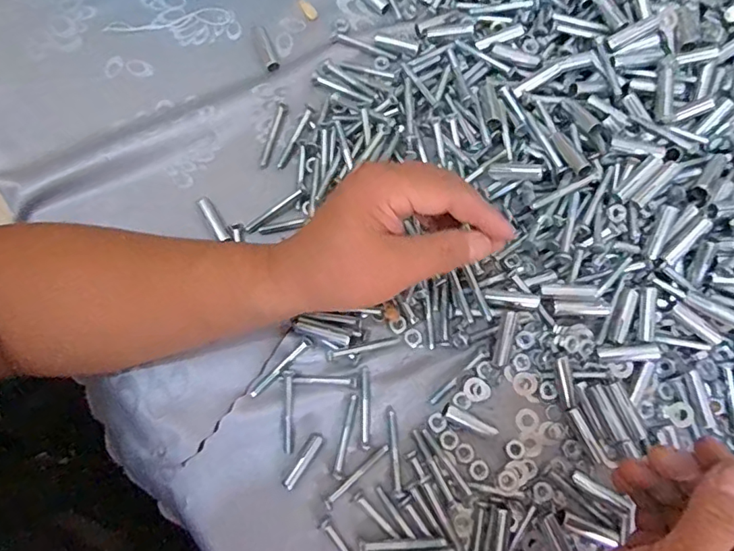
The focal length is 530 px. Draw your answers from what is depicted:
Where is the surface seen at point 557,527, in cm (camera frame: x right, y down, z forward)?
(12.5, 16.5, 34.7)

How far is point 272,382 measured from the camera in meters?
0.372

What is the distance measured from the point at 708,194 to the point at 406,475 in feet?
0.954

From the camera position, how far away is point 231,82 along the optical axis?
43.3 cm

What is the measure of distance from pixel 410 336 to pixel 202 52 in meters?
0.294

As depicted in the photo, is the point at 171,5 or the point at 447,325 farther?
the point at 171,5

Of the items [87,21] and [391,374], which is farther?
[87,21]

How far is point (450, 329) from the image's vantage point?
38.4 cm

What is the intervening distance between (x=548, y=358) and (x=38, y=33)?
49.0 cm

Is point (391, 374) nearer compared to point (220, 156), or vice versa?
point (391, 374)

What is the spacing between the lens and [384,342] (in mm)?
382

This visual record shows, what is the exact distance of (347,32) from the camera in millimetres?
451

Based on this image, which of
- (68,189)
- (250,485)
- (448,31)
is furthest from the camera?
(448,31)

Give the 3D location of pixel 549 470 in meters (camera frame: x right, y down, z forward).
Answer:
(0.124, 0.133, 0.361)

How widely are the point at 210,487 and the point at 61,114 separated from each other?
316 mm

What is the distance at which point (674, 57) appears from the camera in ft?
1.358

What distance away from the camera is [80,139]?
41.4 centimetres

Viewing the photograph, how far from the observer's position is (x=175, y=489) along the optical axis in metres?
0.356

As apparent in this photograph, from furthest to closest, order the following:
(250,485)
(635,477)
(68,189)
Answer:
(68,189) → (250,485) → (635,477)

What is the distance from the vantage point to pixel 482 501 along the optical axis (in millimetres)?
353

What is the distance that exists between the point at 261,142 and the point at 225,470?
24.9cm

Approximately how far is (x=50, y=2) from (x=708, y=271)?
1.868 feet

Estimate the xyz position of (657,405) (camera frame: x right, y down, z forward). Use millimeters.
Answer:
(205, 92, 374)
